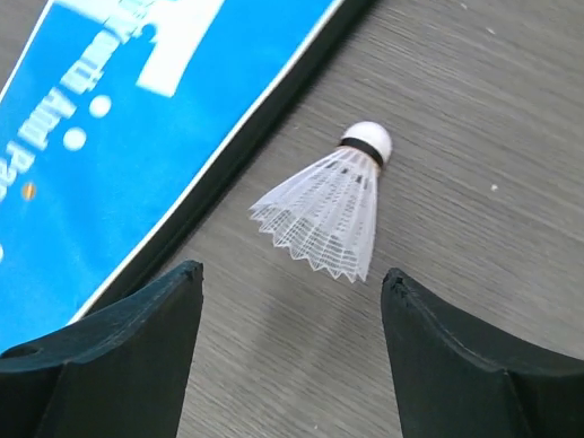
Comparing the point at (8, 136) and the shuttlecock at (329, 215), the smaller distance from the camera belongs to the shuttlecock at (329, 215).
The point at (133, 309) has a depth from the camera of 100 mm.
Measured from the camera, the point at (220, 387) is 237 mm away.
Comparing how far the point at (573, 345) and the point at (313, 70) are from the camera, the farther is the point at (313, 70).
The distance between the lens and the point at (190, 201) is 241 mm.
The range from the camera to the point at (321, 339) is 233 mm.
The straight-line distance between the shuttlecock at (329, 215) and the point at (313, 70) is 100 mm.
